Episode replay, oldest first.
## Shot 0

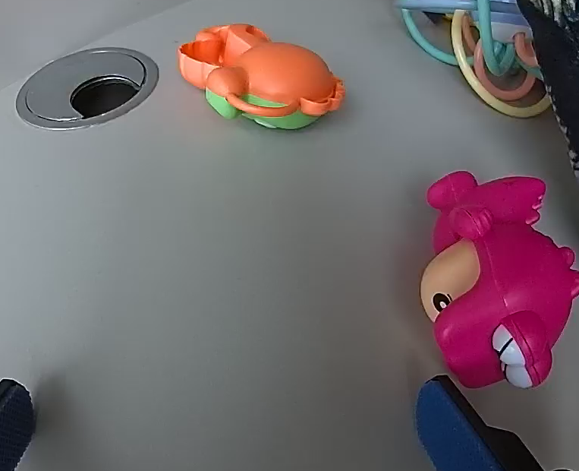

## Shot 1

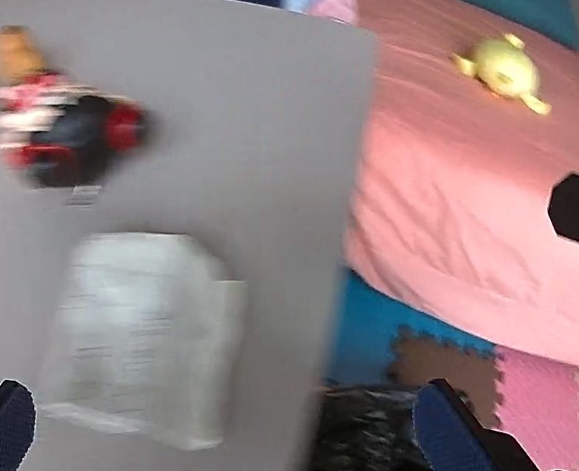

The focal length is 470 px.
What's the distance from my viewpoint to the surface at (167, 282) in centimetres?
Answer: Somewhere near 16.7 centimetres.
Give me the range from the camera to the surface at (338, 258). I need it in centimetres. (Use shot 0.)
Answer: Maybe 16.5 centimetres.
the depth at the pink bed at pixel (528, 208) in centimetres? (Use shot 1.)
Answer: Its depth is about 83.0 centimetres.
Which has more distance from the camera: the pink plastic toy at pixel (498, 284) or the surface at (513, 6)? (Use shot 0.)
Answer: It's the surface at (513, 6).
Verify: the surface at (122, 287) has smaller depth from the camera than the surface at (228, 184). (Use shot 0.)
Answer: yes
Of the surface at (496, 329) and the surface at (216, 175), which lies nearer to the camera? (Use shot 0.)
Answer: The surface at (496, 329) is closest.
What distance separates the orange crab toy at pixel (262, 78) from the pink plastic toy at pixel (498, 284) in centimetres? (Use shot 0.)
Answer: roughly 11.7 centimetres
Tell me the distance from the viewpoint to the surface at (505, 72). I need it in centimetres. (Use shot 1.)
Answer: Estimated at 101.2 centimetres.
